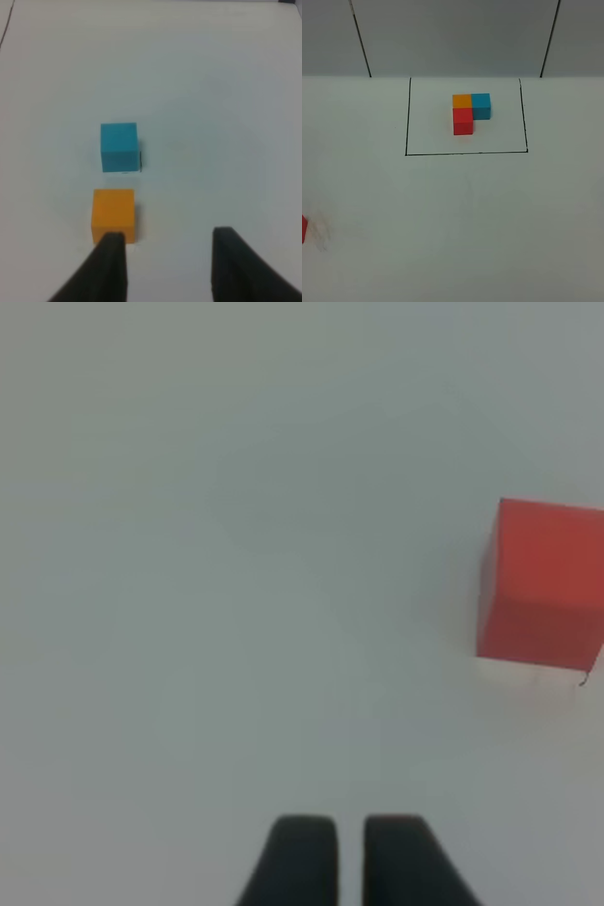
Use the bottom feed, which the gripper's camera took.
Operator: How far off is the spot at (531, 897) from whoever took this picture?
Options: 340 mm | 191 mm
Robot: 340 mm
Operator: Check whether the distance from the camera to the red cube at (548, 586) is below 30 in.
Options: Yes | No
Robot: Yes
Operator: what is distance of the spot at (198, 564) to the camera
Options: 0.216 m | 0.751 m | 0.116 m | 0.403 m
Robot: 0.403 m
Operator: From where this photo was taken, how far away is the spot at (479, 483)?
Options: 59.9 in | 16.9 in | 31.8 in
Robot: 16.9 in
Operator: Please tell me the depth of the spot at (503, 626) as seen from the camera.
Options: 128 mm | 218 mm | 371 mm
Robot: 371 mm
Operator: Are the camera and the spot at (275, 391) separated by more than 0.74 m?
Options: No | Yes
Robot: No
